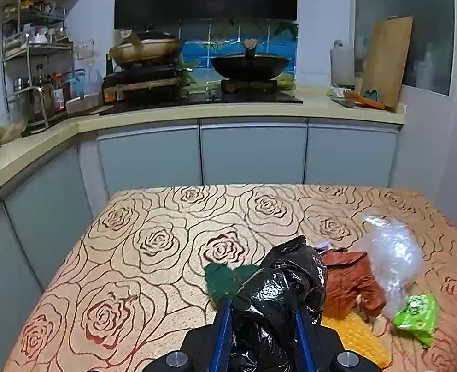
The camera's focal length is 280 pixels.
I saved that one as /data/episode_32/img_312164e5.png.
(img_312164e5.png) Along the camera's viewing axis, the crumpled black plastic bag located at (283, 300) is 10.3cm out.
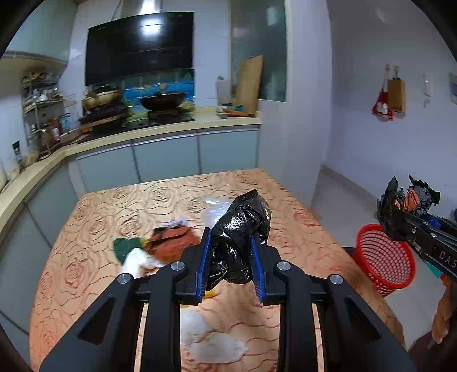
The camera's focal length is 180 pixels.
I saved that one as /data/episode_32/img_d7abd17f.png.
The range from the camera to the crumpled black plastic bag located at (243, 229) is 11.1cm.
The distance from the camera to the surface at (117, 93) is 81.2cm.
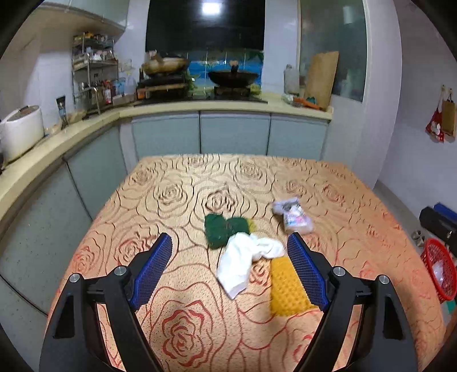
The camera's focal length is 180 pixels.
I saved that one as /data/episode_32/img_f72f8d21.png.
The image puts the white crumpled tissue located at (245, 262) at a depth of 18.7cm.
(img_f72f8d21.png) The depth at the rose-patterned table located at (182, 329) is 14.1cm.
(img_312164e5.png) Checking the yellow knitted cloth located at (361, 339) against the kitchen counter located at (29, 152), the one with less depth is the yellow knitted cloth.
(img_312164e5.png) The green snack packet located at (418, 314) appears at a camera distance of 21.6cm.
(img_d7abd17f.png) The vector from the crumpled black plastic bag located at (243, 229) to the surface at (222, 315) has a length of 17.7cm.
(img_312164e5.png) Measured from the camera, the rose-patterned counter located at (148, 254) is 37.0cm away.
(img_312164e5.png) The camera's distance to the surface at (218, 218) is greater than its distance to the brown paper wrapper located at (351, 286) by 22.1cm.
